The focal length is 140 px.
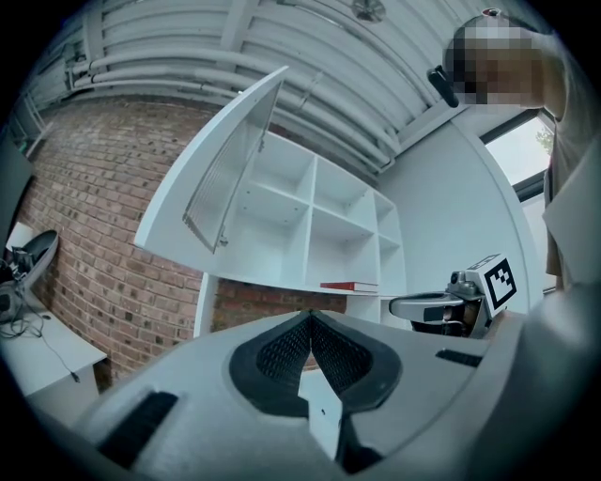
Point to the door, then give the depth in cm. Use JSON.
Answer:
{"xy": [221, 174], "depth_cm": 22.2}

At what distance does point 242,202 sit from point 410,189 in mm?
1450

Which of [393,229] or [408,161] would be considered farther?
[408,161]

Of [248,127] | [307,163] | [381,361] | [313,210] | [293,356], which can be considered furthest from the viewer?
[307,163]

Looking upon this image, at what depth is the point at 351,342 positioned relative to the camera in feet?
0.208

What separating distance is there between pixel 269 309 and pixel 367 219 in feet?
2.374

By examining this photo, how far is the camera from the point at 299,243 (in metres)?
0.538

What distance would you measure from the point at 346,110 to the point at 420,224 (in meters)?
1.098

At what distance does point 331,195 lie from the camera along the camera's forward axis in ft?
2.989

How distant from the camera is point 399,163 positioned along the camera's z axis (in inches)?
50.65

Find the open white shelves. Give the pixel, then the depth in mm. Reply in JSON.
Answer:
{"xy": [319, 225], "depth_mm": 696}

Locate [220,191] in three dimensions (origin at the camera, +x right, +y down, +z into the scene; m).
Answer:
(-0.166, -0.097, 0.249)

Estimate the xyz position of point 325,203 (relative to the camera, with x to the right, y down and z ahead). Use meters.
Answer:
(0.139, -0.241, 0.911)

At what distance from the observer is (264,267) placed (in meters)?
0.623

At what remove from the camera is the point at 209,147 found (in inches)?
5.56

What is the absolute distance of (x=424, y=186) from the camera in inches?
39.68

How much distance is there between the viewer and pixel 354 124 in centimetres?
107.1

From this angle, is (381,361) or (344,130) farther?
(344,130)

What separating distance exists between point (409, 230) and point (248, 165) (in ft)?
4.303
